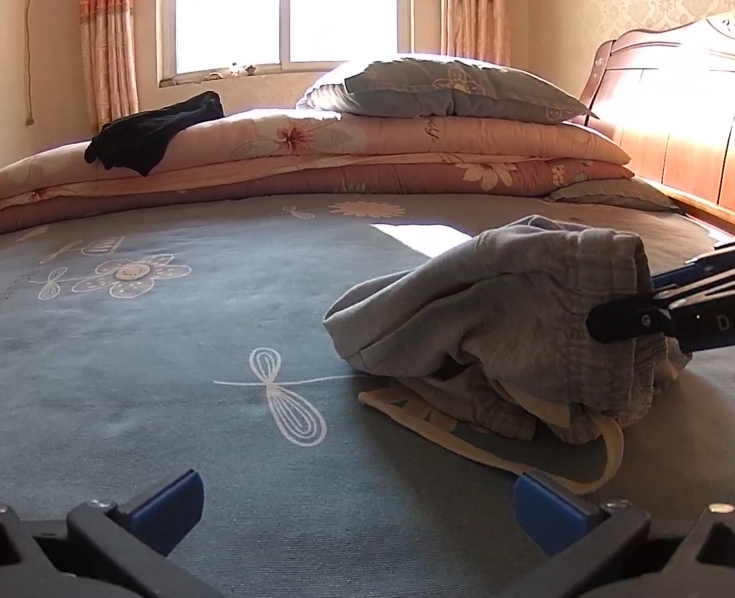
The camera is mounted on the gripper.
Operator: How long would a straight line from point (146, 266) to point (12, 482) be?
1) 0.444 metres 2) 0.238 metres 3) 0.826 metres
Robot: 1
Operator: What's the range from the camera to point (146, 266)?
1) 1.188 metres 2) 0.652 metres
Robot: 2
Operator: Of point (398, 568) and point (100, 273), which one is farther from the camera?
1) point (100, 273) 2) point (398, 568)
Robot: 1
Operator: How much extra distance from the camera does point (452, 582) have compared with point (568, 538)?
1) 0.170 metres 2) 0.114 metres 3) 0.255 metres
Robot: 2
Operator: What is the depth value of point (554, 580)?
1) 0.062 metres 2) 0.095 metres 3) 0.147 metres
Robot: 1
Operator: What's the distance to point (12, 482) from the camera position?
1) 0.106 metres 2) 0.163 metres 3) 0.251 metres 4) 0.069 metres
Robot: 3
